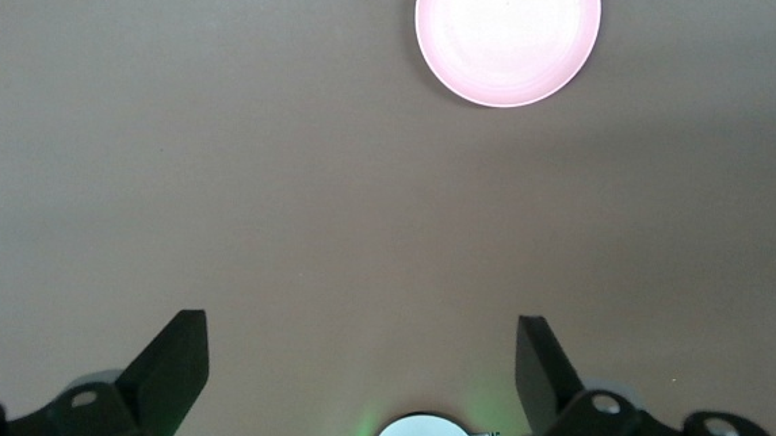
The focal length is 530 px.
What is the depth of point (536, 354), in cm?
12.7
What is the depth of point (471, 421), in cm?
72.3
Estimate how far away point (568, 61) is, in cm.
58.2
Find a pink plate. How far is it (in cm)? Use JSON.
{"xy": [507, 6], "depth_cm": 58.3}
